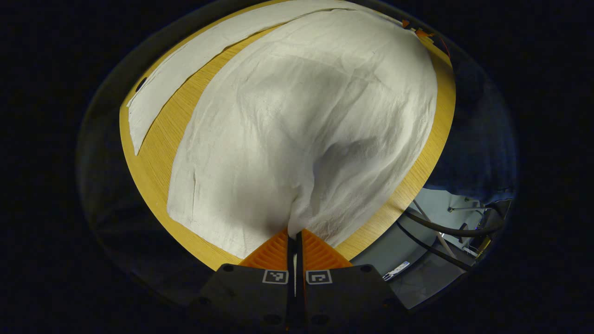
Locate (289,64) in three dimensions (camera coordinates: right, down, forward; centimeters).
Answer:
(-0.7, -12.3, 11.7)

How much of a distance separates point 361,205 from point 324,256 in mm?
66

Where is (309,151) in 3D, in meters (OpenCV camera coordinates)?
(0.011, -0.018, 0.125)

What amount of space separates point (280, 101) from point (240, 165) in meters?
0.077

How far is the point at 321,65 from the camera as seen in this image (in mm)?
114

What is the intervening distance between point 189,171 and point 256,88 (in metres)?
0.128

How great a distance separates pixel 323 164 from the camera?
0.126 meters

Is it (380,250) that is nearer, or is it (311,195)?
(311,195)

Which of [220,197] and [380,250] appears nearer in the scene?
[220,197]

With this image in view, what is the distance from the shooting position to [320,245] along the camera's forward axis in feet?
0.320

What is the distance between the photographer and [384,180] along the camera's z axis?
0.401 ft

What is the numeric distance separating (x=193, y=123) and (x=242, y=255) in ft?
0.612

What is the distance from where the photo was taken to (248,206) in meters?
0.136

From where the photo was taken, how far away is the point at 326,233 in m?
0.130

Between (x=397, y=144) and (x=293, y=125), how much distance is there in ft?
0.322

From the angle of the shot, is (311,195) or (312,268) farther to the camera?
(311,195)

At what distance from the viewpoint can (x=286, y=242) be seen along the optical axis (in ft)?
0.346

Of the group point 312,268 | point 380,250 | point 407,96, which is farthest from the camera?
point 380,250

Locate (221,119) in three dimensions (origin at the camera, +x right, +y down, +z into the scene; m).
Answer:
(-0.077, -0.058, 0.130)

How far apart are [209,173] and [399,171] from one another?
19.1 cm

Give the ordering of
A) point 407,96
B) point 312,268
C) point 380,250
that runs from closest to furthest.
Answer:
point 312,268
point 407,96
point 380,250

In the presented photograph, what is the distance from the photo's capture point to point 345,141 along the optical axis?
0.397ft

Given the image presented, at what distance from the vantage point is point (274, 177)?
5.08 inches
